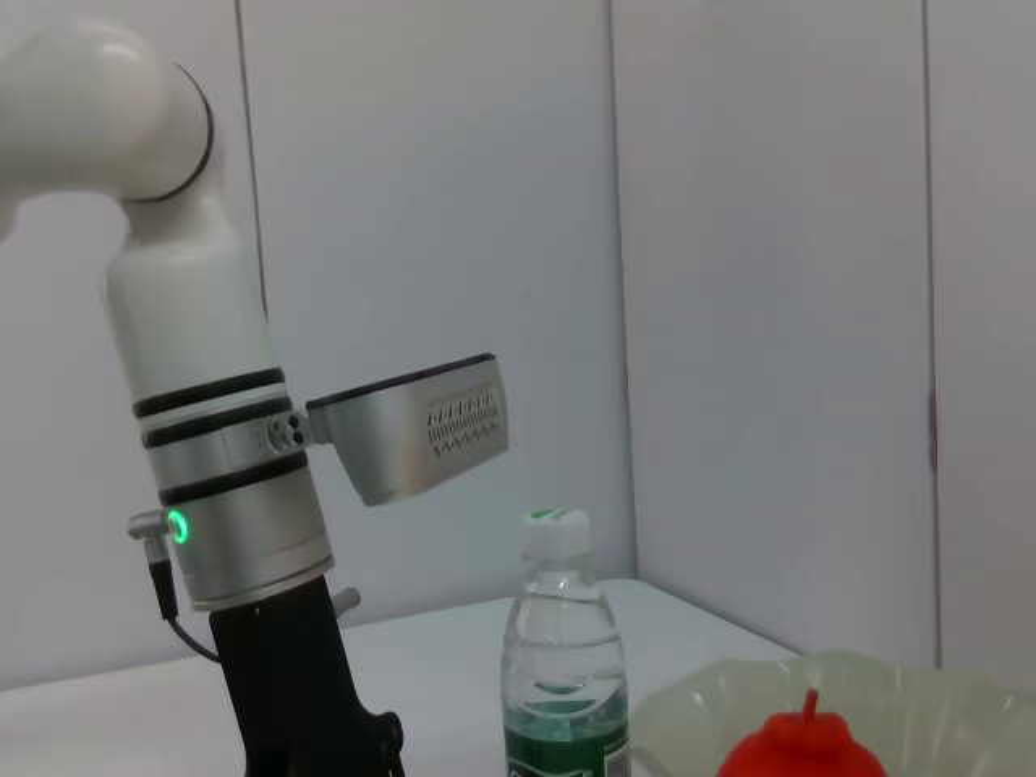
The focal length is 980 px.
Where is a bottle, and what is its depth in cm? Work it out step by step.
Location: (560, 664)
Edge pixels: (503, 647), (620, 642)
Size in pixels = √((620 - 503)² + (647 - 642)²) = 117 px
Actual size ≈ 5.5 cm
Distance = focal length · actual size / size in pixels = 980 · 5.5 / 117 = 46.1 cm
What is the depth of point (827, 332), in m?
0.694
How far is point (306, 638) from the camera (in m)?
0.411
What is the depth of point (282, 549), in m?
0.407
